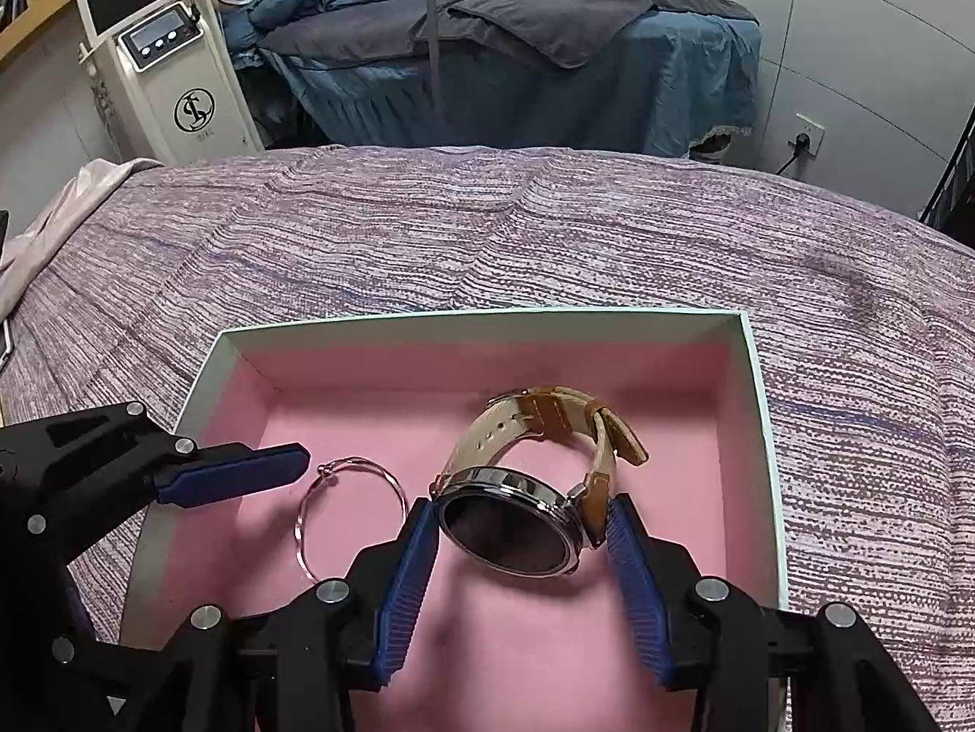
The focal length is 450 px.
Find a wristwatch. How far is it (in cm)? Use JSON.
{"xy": [503, 516], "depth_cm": 11.4}
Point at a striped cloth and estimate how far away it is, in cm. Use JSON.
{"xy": [897, 486], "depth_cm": 12.4}
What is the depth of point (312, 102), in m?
1.074
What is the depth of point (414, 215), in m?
0.257
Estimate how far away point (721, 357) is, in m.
0.136
